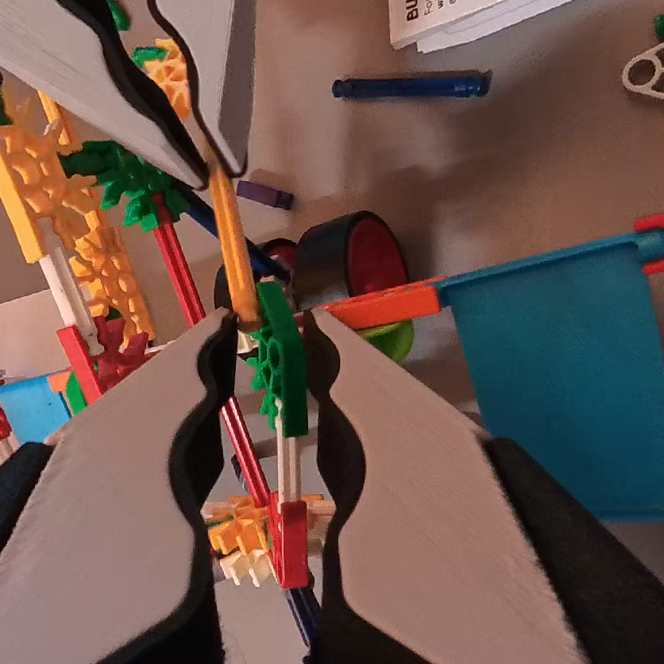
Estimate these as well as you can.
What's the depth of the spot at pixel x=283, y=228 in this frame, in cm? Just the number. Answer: 25.5
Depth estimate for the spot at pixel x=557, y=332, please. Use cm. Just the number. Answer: 13.6
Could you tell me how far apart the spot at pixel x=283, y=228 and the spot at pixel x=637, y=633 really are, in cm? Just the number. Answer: 20.7
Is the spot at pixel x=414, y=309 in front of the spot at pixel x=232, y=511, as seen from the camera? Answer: yep
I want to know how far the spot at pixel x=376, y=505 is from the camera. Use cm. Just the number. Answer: 8.3
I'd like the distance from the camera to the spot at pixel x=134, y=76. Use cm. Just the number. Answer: 14.5
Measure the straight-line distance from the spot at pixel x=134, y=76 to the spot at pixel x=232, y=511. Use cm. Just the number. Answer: 11.6
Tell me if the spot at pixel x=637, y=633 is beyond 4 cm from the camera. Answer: yep
